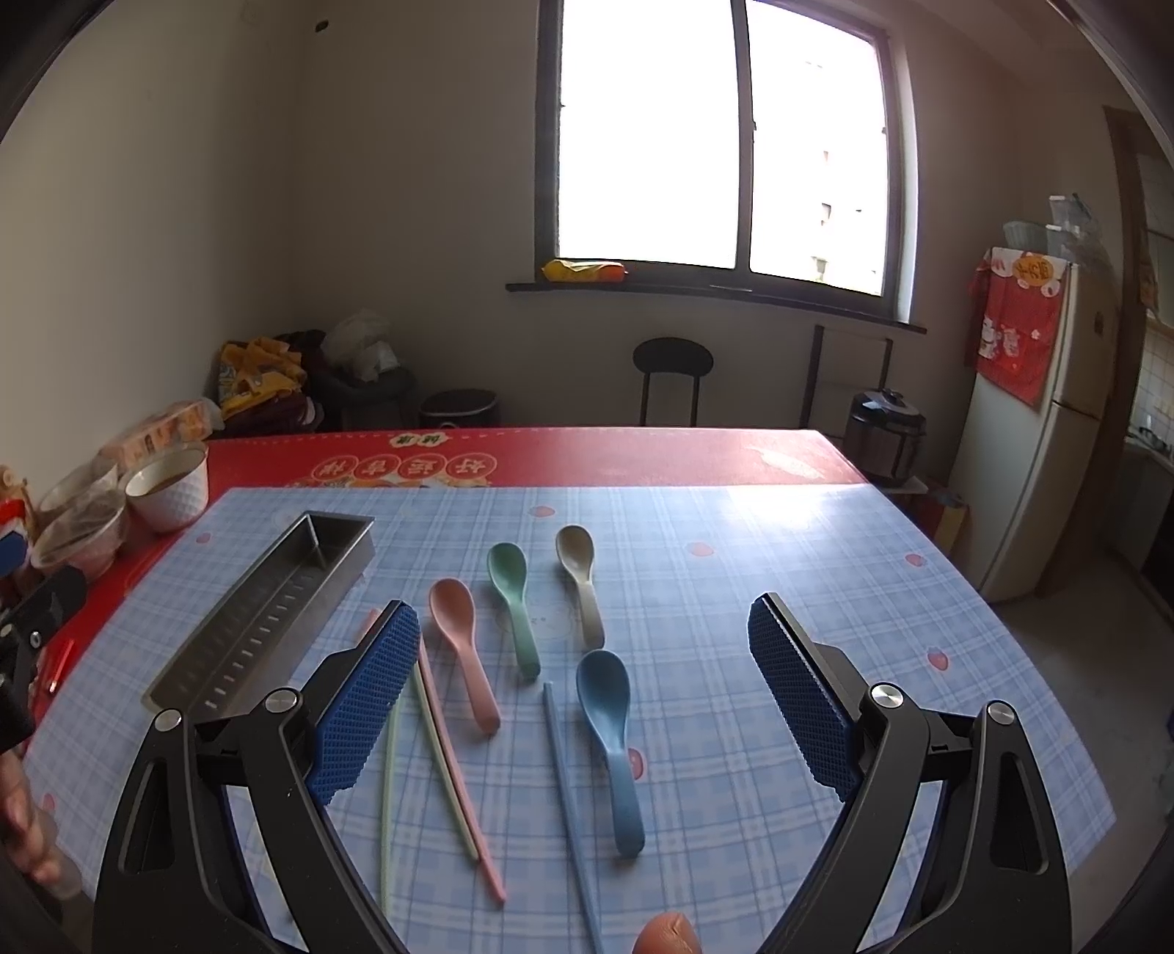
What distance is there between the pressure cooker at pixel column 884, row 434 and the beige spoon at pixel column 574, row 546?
1.171 m
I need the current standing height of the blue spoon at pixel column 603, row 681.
0.020 m
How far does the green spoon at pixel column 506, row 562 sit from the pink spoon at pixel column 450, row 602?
0.070 m
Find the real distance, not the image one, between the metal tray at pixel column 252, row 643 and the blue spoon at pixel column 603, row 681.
0.310 m
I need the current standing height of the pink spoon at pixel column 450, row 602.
0.020 m
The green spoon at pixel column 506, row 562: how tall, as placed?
0.019 m
